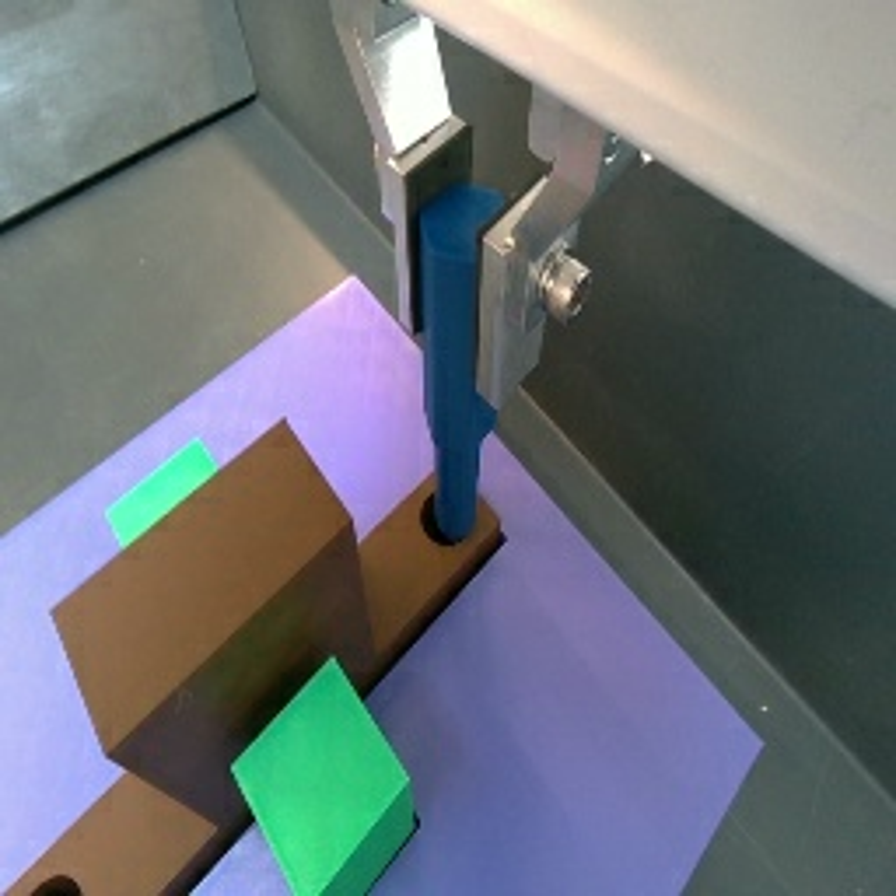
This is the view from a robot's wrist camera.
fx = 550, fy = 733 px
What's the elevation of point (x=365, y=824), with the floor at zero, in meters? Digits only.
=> 0.108
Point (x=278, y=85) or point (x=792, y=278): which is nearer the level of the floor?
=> point (x=278, y=85)
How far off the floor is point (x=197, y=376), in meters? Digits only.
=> 0.000
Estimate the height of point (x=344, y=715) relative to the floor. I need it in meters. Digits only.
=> 0.109
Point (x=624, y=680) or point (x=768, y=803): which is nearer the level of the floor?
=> point (x=768, y=803)
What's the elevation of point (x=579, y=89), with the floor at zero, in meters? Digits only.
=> 0.207
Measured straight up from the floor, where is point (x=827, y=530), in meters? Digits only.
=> 0.055
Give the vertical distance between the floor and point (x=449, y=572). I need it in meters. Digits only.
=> 0.063
